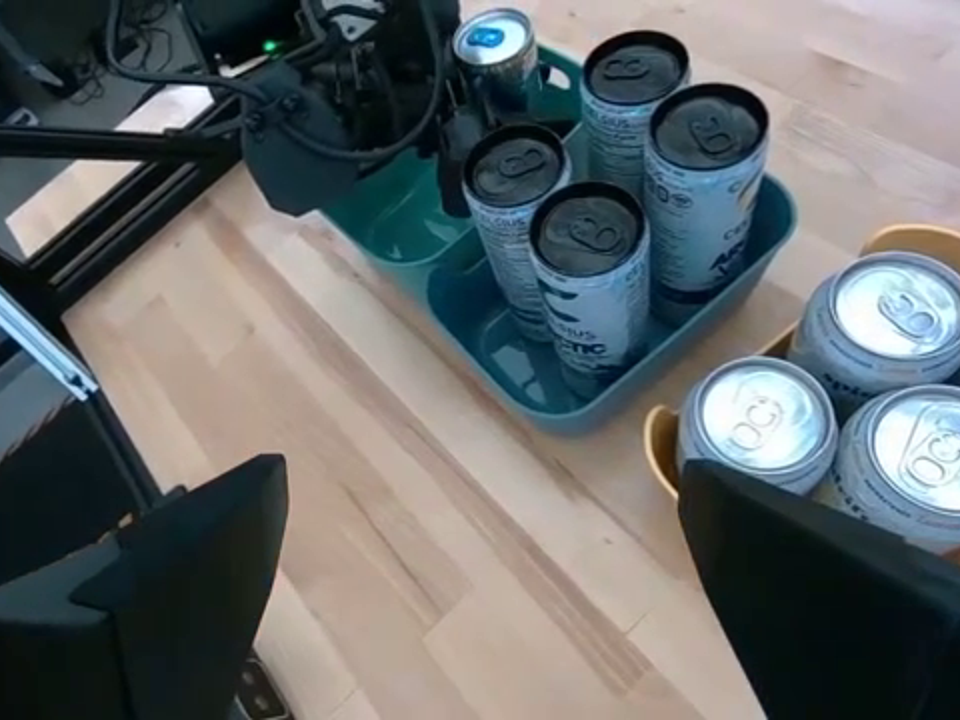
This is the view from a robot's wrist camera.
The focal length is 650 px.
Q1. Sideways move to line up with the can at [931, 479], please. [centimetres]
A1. 18.8 cm right, roughly.

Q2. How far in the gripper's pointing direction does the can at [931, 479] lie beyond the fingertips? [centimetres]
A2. Roughly 12.4 cm ahead of the tips.

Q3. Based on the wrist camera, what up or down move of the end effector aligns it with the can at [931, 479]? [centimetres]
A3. 7.5 cm down in the wrist view.

